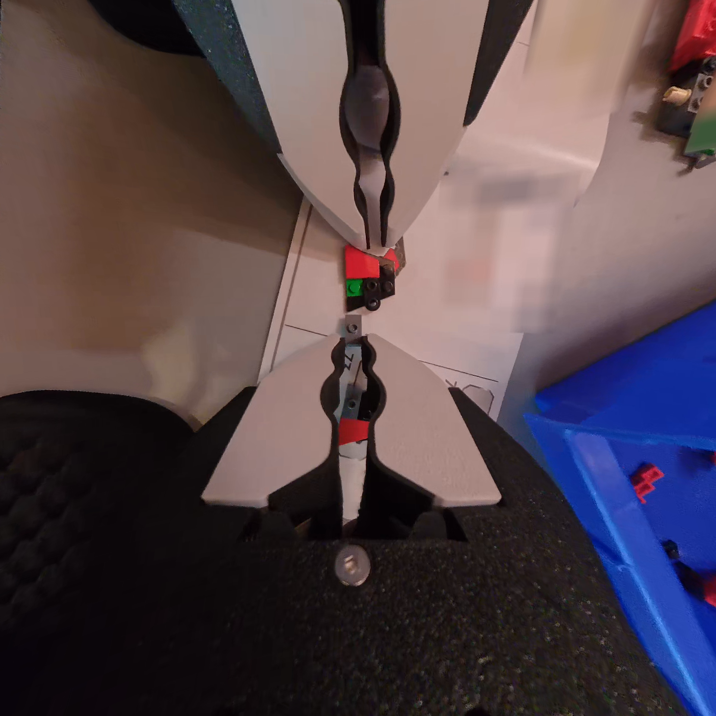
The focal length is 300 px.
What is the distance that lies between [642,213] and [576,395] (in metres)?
0.105

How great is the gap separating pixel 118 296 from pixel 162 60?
0.369 ft

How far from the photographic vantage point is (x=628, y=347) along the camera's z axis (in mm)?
156

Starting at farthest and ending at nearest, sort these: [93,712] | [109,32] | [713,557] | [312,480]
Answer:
[713,557] > [109,32] > [312,480] > [93,712]

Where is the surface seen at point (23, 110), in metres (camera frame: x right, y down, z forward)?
(-0.157, -0.116, 0.141)

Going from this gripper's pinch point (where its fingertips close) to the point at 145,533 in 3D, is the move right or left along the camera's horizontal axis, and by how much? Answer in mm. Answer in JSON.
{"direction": "left", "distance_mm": 39}

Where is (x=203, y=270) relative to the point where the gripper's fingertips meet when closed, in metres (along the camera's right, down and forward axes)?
(-0.076, -0.034, 0.006)

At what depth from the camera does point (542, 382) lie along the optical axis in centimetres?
16.0

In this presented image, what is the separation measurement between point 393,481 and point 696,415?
0.275 ft

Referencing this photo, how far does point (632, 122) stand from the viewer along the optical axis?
14.8 centimetres

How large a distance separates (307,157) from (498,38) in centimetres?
6.1

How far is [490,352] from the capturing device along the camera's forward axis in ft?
0.517

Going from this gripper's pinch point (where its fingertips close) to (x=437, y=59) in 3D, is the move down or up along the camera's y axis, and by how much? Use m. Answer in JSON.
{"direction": "up", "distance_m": 0.073}

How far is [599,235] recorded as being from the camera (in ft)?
0.503

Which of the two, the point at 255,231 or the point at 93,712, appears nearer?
the point at 93,712

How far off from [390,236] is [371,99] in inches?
2.79

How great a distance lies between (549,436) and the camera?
12.2 cm

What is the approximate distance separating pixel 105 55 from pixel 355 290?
0.158 m

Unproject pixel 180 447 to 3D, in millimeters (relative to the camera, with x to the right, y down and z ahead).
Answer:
(-87, 44, 147)

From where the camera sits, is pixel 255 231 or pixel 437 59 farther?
pixel 255 231

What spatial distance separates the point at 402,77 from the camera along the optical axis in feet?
0.280

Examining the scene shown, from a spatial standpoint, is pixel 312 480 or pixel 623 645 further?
pixel 312 480

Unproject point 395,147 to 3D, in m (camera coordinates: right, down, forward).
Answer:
(0.013, -0.070, 0.100)

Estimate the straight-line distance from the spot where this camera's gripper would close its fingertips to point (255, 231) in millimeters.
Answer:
73

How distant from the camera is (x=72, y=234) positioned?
0.482 ft

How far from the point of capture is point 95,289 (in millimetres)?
150

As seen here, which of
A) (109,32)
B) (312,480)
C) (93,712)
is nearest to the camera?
(93,712)
